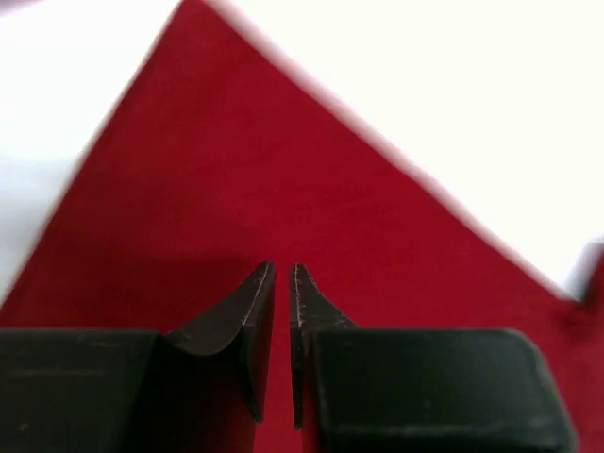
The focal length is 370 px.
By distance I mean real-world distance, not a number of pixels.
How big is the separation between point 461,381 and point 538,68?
10.55 inches

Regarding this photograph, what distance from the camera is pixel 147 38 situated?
0.452 ft

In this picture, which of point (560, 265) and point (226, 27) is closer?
point (226, 27)

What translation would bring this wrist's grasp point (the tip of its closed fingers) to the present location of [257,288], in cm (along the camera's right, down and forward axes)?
(-0.6, 0.1, -3.6)

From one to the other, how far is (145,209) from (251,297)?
7.6cm

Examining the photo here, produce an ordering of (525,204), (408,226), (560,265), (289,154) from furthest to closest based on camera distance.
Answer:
1. (560,265)
2. (525,204)
3. (408,226)
4. (289,154)

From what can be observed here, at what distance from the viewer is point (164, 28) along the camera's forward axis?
140 millimetres

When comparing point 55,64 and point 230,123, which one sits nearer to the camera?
point 55,64

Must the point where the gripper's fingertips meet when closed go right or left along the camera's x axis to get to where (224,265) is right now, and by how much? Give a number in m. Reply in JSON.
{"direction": "left", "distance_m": 0.028}

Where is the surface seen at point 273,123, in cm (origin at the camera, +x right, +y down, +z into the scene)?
(-1.0, -4.8, 16.8)

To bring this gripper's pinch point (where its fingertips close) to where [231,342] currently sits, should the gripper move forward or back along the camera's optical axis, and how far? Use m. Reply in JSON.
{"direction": "back", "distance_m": 0.078}

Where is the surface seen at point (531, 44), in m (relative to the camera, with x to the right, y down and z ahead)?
(0.144, -0.113, 0.223)

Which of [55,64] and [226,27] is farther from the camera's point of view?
[226,27]

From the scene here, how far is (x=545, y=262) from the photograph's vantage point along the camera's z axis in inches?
11.16

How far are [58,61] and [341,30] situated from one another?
0.384 ft

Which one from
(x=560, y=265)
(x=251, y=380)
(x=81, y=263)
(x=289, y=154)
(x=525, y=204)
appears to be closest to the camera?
(x=251, y=380)

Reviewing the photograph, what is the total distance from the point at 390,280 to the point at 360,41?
129 millimetres

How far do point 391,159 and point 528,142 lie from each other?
113mm

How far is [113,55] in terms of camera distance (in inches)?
5.28

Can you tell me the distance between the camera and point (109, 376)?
32 millimetres

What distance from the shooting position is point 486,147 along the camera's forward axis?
0.227m

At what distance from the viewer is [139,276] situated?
0.519ft

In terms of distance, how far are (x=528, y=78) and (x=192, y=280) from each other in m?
0.234

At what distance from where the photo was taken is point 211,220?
165mm

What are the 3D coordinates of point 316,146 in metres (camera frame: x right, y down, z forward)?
(0.010, -0.040, 0.177)

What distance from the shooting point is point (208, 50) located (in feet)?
0.485

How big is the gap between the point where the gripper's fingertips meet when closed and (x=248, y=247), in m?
0.032
